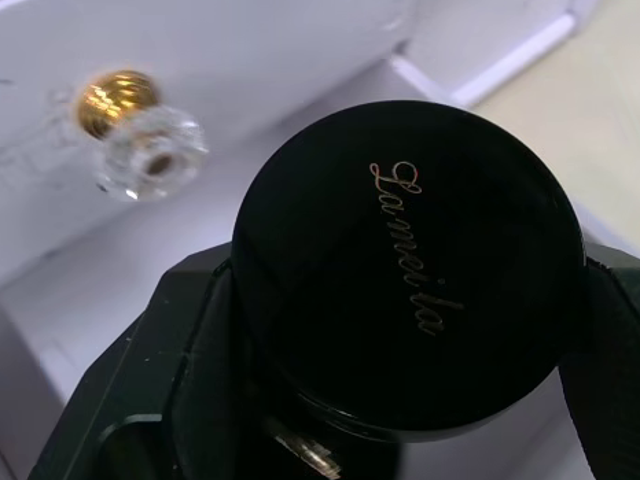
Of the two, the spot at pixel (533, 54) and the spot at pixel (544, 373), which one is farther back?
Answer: the spot at pixel (533, 54)
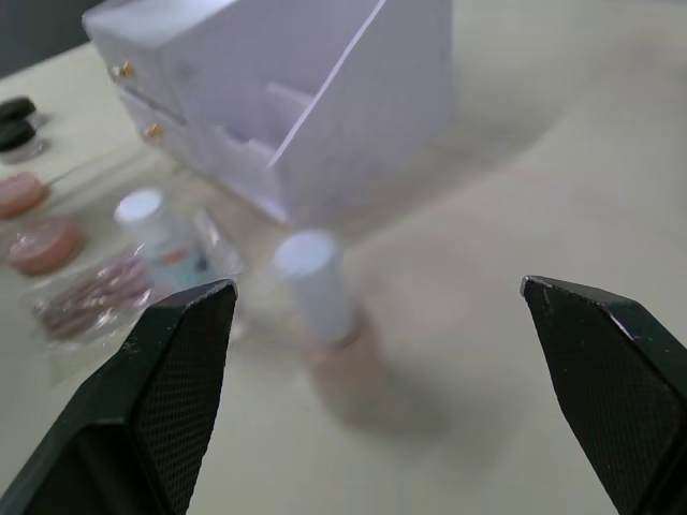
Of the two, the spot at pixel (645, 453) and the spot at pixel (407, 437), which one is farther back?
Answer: the spot at pixel (407, 437)
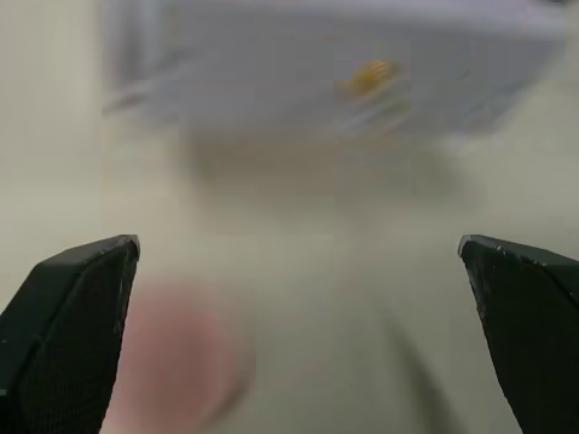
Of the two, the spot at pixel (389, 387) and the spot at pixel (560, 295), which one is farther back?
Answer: the spot at pixel (389, 387)
